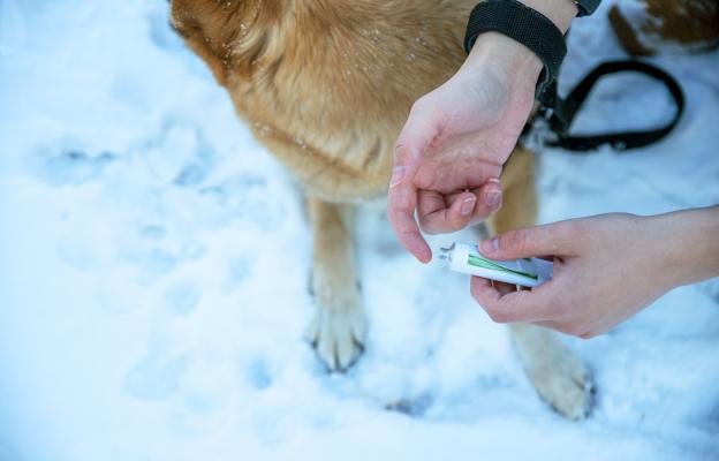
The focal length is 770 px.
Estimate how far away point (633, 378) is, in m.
0.741
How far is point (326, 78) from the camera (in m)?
0.592
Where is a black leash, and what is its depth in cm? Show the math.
Location: (569, 107)
Edges: (524, 130), (682, 93)
Apparent span = √((682 − 524)² + (130 − 93)²) = 162 px
True span ≈ 16.8 cm
Distance = focal length × true span / apparent span = 770 × 16.8 / 162 = 79.9 cm
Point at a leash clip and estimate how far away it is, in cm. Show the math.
Location: (540, 130)
Edges: (532, 150), (550, 107)
Apparent span = √((550 − 532)² + (150 − 107)²) = 47 px
True span ≈ 4.6 cm
Distance = focal length × true span / apparent span = 770 × 4.6 / 47 = 75.4 cm
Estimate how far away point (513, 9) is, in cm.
55.6
